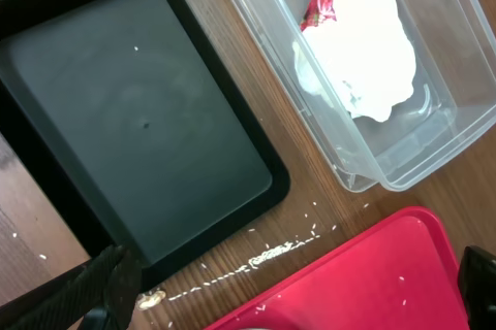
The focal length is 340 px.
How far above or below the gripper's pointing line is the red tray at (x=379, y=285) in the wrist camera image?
It's 10.2 in down.

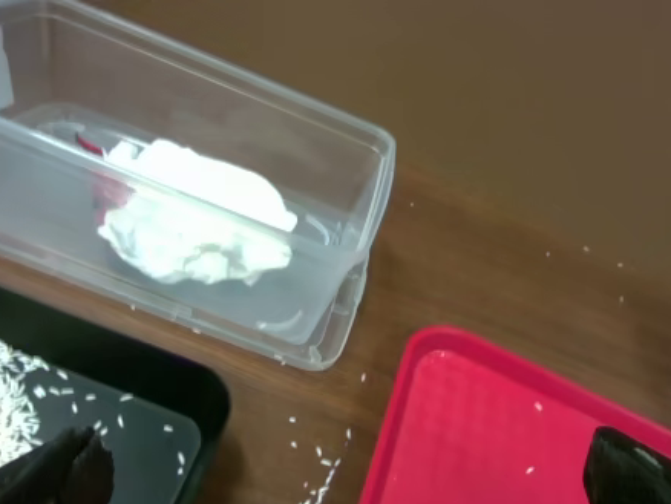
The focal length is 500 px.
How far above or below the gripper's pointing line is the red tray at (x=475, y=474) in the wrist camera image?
It's 7.5 in down.

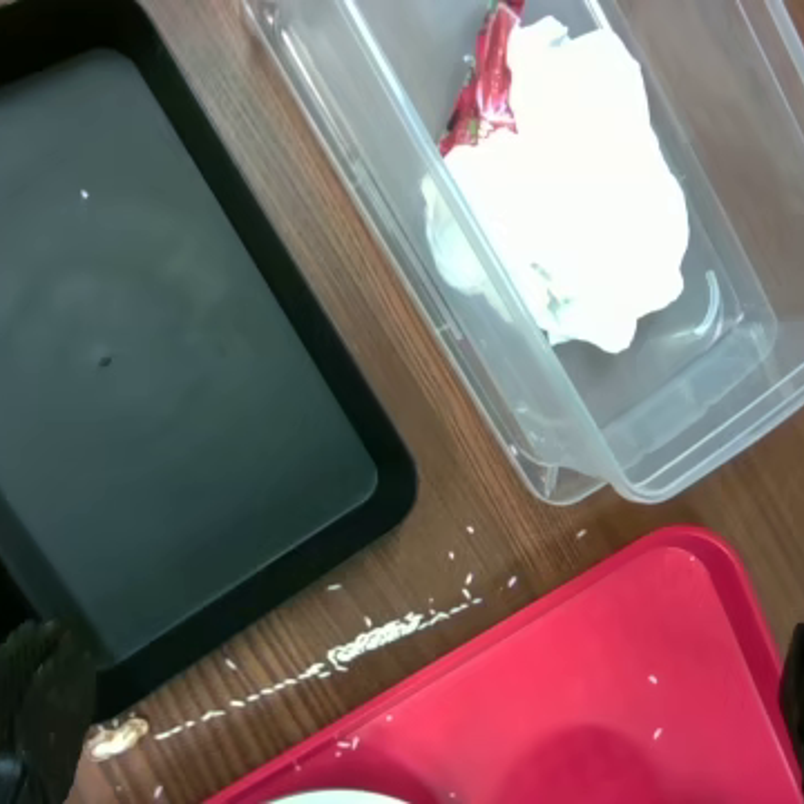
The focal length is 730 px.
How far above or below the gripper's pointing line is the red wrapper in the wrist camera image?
It's 1.7 in up.

